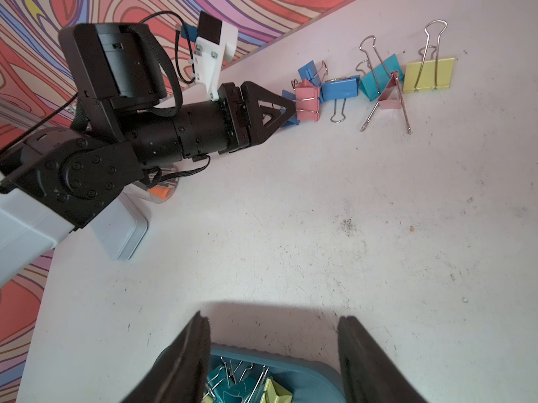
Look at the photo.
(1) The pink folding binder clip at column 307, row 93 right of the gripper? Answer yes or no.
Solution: yes
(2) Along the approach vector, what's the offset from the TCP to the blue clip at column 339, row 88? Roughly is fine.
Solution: 0.31 m
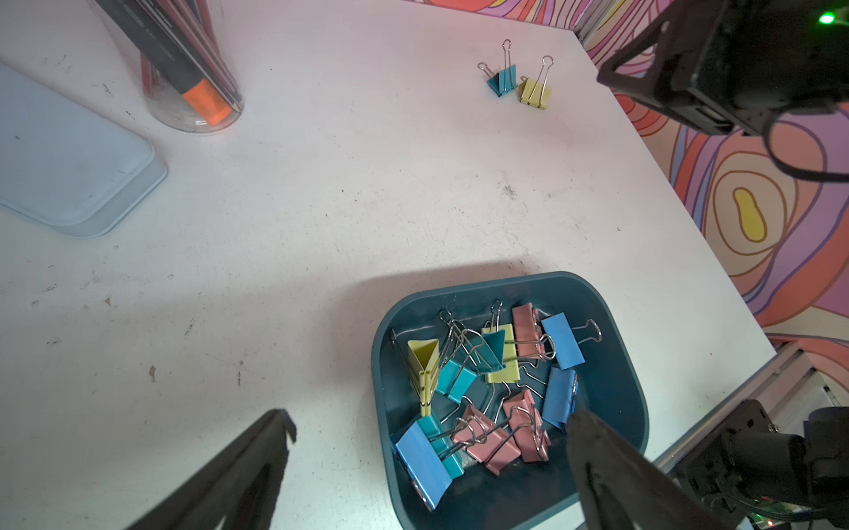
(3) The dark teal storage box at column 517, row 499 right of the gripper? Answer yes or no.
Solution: yes
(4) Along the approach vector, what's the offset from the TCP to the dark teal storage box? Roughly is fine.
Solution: 0.06 m
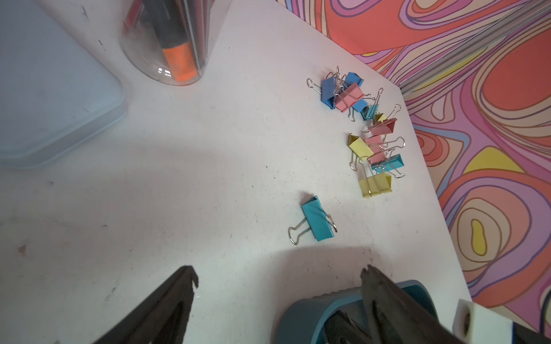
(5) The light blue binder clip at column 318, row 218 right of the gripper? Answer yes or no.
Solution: yes
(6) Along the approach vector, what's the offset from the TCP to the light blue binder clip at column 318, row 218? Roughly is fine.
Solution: 0.14 m
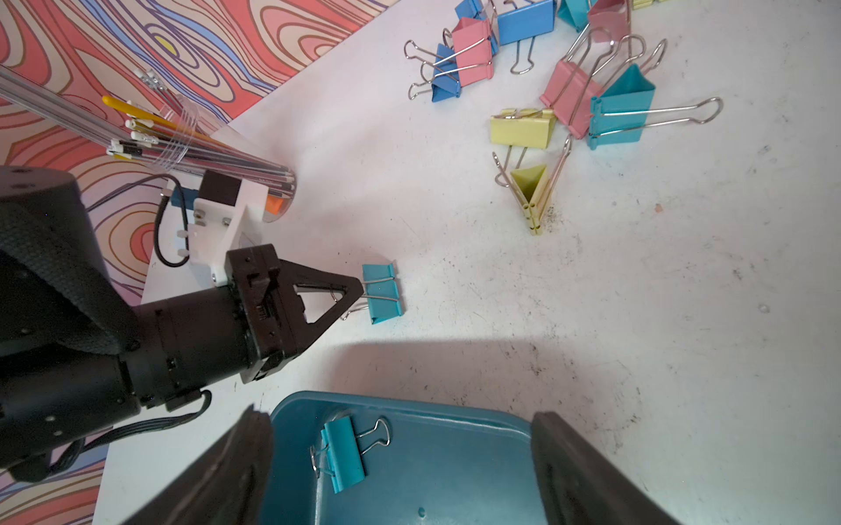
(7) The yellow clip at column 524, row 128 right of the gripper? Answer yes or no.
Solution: yes
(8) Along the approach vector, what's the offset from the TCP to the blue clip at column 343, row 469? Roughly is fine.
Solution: 0.09 m
